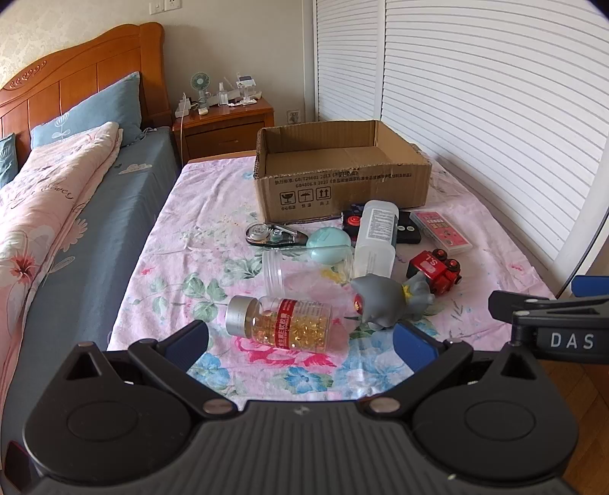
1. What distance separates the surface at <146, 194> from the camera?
739 millimeters
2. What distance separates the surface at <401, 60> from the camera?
682 millimeters
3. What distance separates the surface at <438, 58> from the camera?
539 millimeters
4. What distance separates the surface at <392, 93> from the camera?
791 millimeters
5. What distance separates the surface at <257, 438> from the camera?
49 millimeters
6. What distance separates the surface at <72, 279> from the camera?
452 millimeters
